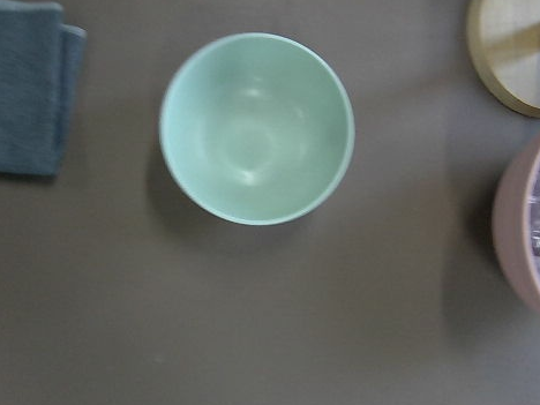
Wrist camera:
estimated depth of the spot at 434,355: 44 centimetres
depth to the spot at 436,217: 45 centimetres
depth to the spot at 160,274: 40 centimetres
